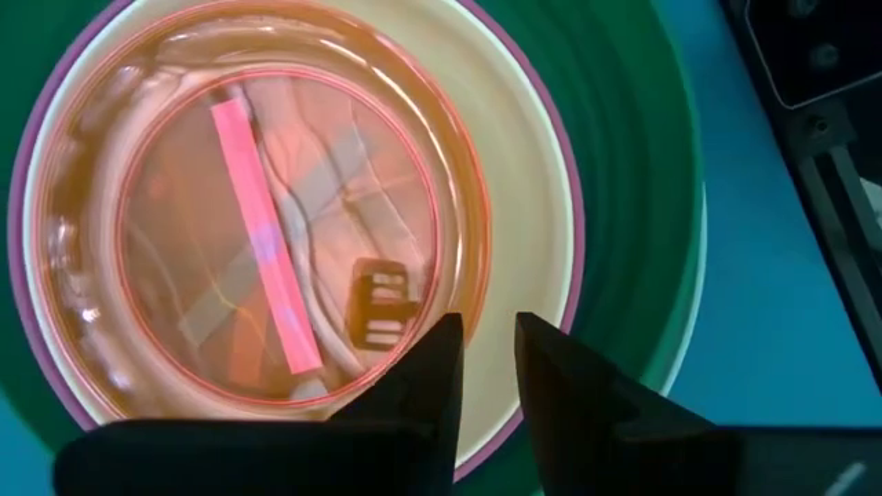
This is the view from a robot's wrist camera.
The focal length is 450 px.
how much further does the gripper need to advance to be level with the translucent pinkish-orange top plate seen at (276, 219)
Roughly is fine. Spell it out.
five centimetres
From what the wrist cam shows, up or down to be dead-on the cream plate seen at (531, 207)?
up
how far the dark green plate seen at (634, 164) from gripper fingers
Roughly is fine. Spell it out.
eight centimetres
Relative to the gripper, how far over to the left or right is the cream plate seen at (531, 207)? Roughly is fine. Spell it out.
right: two centimetres
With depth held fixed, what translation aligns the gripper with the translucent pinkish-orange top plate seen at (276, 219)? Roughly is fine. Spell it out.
left: seven centimetres, up: one centimetre
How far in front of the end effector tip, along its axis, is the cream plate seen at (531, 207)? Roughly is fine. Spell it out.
four centimetres
